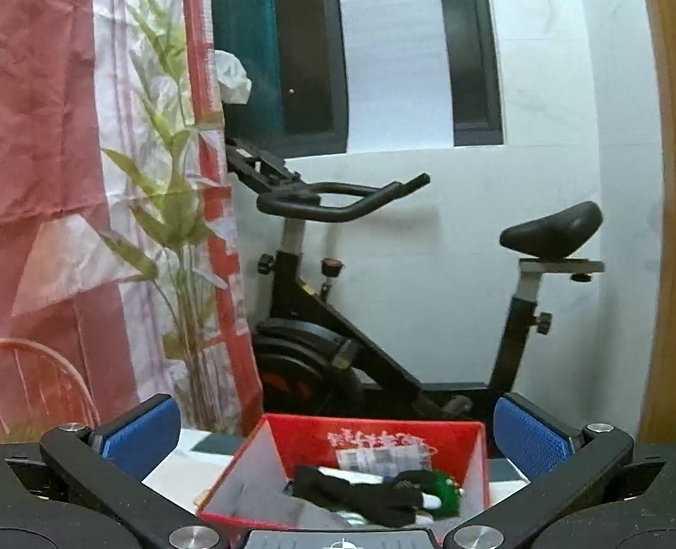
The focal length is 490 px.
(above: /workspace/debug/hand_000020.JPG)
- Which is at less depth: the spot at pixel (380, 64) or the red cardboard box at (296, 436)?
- the red cardboard box at (296, 436)
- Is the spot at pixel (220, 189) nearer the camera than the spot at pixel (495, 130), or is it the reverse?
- the spot at pixel (220, 189)
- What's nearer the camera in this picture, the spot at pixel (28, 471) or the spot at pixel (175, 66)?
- the spot at pixel (28, 471)
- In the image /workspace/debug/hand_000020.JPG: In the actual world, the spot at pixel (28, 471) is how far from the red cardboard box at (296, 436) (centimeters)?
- ~61.0 centimetres
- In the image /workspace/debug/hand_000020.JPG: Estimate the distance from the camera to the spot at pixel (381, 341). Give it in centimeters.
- ~145.6 centimetres
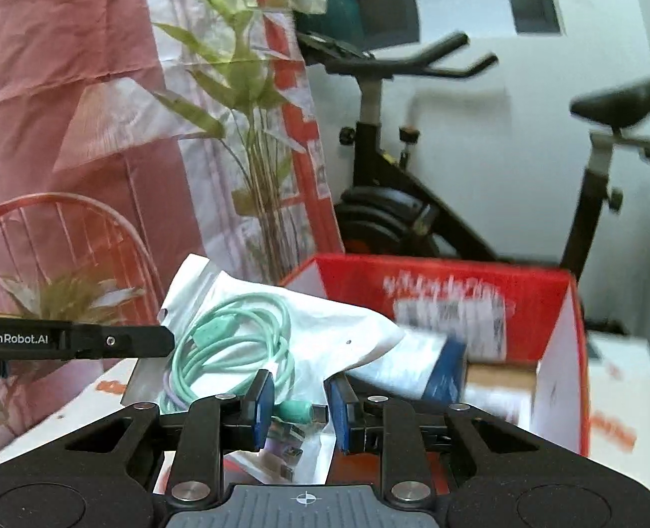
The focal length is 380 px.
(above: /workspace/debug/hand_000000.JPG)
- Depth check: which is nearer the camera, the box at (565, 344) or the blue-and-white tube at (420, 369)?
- the box
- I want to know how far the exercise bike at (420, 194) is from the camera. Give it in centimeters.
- ~92.4 centimetres
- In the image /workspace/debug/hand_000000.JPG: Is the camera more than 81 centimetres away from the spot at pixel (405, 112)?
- yes
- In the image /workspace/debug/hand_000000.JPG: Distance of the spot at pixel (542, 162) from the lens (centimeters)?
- ~92.8 centimetres
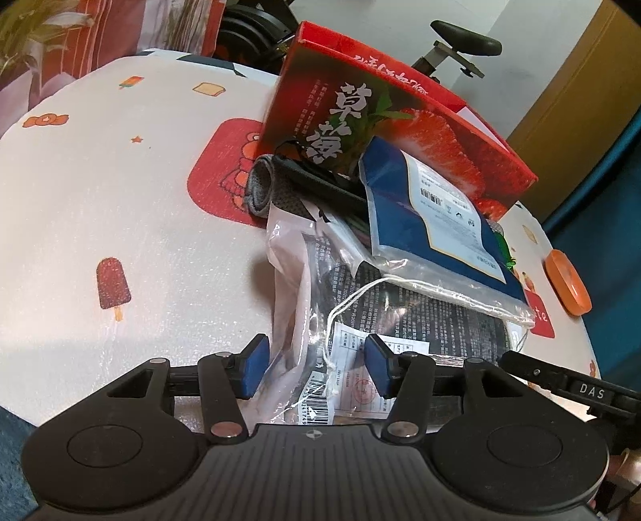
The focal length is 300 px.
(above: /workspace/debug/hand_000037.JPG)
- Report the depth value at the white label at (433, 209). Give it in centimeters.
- ~21.6 centimetres
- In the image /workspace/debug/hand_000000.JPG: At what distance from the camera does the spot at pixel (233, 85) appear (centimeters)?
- ~65.8 centimetres
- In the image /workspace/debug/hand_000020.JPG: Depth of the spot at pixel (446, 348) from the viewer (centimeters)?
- ~140.2 centimetres
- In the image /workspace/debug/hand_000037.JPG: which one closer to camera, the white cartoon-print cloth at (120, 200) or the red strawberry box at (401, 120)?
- the white cartoon-print cloth
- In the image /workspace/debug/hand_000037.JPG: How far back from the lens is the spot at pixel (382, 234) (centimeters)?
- ~15.9 centimetres
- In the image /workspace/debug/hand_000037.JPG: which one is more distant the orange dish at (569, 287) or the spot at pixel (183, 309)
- the orange dish at (569, 287)
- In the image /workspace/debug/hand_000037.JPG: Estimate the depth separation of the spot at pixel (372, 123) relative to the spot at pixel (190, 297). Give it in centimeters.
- ~6.6 centimetres
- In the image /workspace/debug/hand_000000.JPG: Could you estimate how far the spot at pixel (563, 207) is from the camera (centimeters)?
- ~93.5 centimetres
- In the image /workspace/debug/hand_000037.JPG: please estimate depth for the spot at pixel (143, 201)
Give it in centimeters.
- ~19.6 centimetres
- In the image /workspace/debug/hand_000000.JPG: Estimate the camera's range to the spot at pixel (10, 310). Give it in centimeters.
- ~36.9 centimetres
